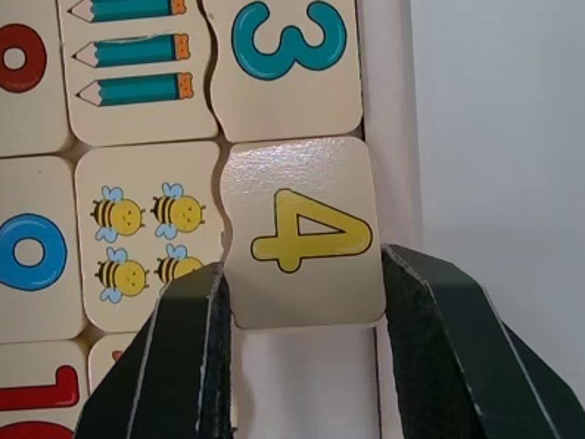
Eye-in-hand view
Prompt: Who is nearer to the camera, the point at column 43, row 53 or the point at column 128, row 420?
(1) the point at column 43, row 53
(2) the point at column 128, row 420
Response: 2

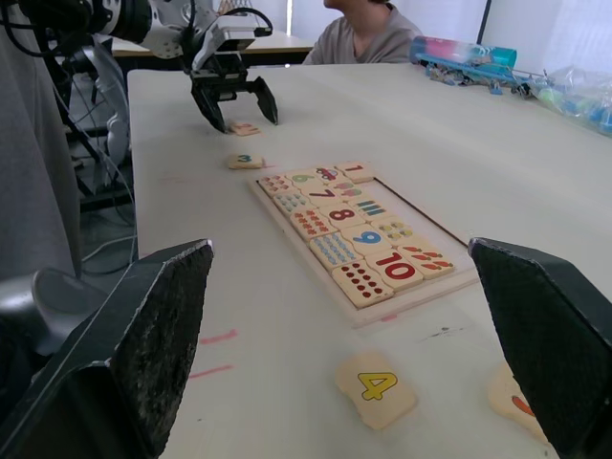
Prompt: Who is nearer to the camera, the point at column 237, row 441 or the point at column 279, row 118?
(1) the point at column 279, row 118
(2) the point at column 237, row 441
Response: 2

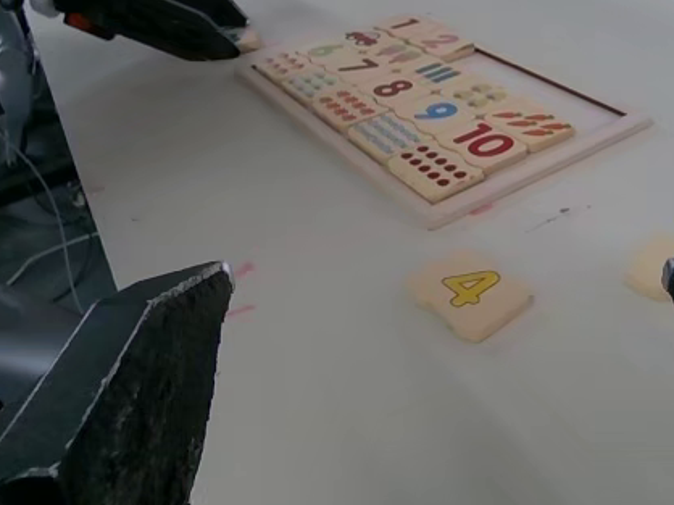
Prompt: Who is nearer to the camera, the point at column 189, row 462 or the point at column 445, row 92?
(1) the point at column 445, row 92
(2) the point at column 189, row 462
Response: 2

